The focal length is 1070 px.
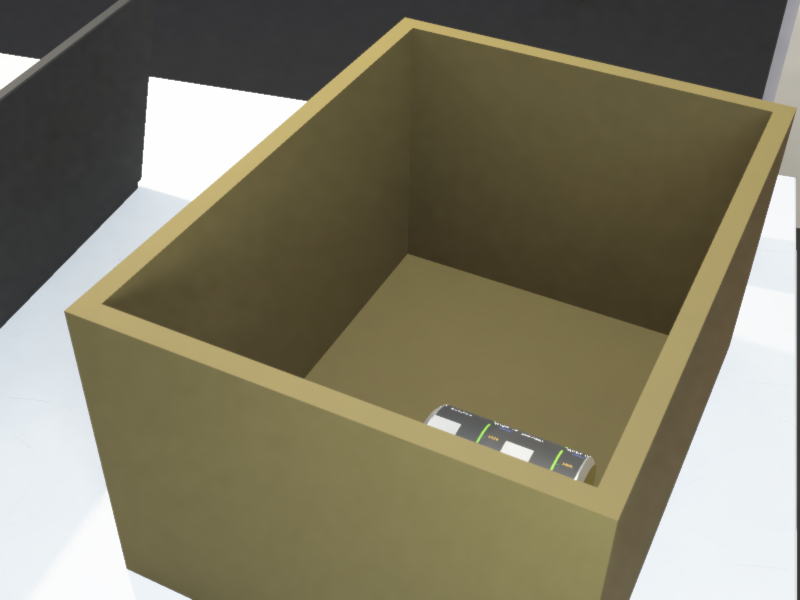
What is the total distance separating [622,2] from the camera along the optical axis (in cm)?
293.3

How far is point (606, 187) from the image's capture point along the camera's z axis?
0.83 metres

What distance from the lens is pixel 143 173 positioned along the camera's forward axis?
1.06 m

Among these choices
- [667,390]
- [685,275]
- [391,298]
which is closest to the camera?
[667,390]

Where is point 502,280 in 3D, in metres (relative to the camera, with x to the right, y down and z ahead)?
(0.089, -0.017, 0.928)

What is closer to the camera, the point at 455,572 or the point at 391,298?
the point at 455,572

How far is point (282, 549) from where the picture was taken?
597mm

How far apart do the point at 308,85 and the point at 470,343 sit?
1.78 metres

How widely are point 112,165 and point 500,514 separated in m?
0.60

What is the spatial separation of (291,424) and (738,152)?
40.9 cm

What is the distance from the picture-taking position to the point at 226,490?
1.930ft

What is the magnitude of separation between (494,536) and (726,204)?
38.9cm

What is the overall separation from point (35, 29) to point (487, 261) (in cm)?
219.3

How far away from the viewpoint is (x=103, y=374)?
0.58 m

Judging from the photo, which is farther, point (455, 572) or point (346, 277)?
point (346, 277)

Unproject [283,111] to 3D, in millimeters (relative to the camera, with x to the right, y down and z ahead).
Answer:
(-126, -203, 1159)

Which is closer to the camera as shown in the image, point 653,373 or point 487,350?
point 653,373

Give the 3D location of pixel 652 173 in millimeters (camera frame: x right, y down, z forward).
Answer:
(188, -94, 801)

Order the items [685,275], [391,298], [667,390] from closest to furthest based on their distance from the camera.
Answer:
[667,390] < [685,275] < [391,298]

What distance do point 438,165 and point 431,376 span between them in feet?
0.58

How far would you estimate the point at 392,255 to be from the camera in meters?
0.93

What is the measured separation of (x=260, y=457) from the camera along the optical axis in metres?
0.56

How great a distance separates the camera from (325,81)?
2563 millimetres
